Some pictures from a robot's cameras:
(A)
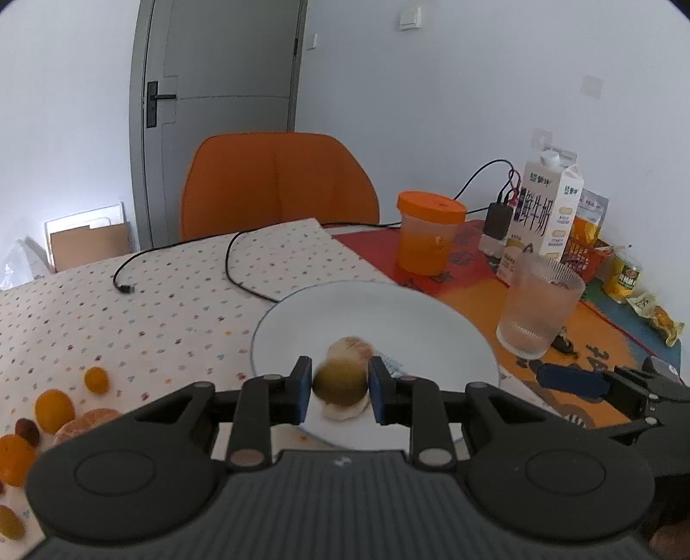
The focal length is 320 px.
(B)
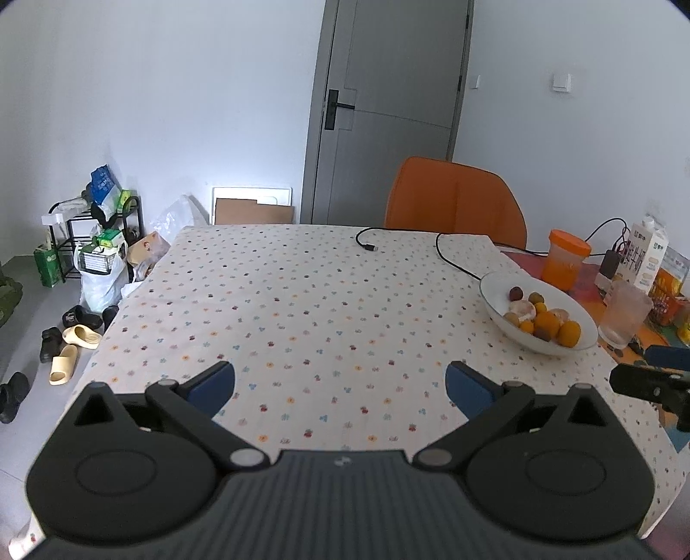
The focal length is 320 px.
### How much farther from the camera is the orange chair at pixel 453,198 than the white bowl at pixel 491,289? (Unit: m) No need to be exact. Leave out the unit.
0.45

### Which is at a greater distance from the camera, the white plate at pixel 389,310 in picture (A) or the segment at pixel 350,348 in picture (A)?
white plate

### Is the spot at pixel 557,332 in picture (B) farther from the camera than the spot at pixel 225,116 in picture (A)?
no

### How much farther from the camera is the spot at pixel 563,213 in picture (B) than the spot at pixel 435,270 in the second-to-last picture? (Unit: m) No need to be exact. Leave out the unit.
0.54

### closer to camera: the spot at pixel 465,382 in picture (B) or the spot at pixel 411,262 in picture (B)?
spot at pixel 465,382 in picture (B)

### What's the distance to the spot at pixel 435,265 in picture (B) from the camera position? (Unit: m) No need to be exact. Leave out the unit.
0.57

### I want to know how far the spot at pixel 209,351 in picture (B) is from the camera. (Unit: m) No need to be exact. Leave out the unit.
0.31

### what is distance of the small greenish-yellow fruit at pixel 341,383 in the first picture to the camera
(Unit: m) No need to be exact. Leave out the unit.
0.13

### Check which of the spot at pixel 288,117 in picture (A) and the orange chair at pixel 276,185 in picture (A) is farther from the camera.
spot at pixel 288,117 in picture (A)

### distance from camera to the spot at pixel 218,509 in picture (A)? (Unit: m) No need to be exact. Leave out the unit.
0.04

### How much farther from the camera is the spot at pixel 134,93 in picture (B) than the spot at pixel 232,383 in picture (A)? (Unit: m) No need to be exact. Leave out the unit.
1.03

